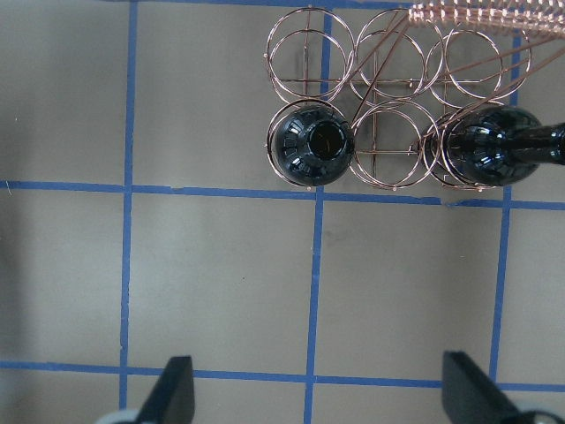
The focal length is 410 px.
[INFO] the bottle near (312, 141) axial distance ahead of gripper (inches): 4.4
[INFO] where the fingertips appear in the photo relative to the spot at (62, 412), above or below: above
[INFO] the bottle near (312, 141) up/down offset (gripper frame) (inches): 3.7 up
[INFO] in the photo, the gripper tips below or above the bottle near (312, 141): below
